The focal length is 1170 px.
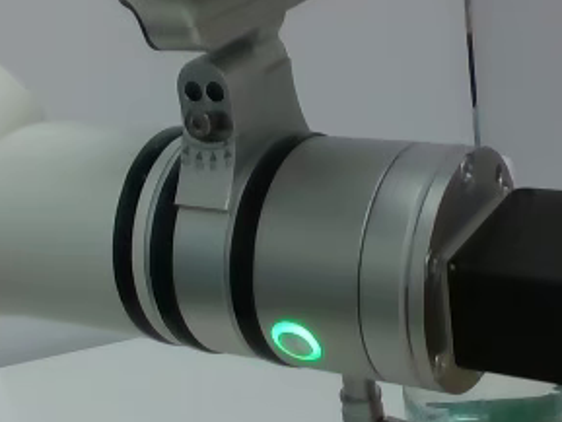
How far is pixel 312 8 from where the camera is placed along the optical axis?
0.878m

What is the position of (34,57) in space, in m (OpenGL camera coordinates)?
(-0.172, 0.107, -0.826)

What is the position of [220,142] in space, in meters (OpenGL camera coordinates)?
(-0.015, 0.017, -0.302)

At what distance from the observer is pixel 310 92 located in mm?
890

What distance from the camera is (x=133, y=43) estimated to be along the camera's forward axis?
84.4 cm

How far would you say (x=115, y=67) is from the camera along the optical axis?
843mm

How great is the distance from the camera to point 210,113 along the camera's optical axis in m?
0.300

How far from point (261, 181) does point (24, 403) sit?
48.8cm

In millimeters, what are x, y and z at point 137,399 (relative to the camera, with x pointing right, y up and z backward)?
(-90, -118, -732)

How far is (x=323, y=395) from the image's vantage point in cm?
70.5

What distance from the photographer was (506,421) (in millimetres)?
413

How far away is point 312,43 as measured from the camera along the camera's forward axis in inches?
34.80

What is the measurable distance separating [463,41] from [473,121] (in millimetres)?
62

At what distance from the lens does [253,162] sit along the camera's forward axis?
0.309 metres

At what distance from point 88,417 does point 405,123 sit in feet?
1.161
